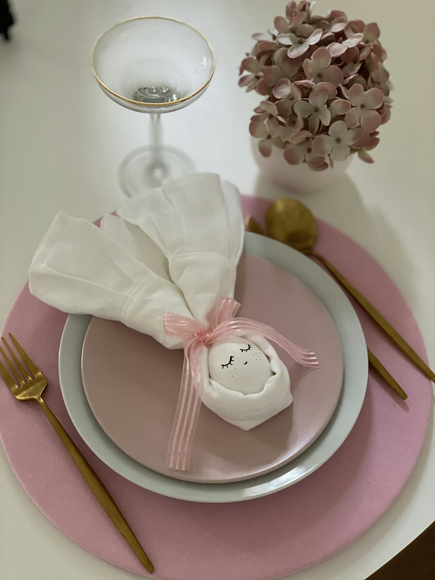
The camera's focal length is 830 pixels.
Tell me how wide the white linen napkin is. Approximately 149 millimetres.
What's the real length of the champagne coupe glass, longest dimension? Approximately 159 millimetres.
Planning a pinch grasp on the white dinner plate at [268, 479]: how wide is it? Approximately 244 millimetres.
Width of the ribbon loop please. Approximately 126 millimetres.
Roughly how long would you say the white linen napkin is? Approximately 255 millimetres.
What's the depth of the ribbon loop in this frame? Approximately 674 millimetres.
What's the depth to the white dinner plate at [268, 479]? Approximately 660 millimetres.
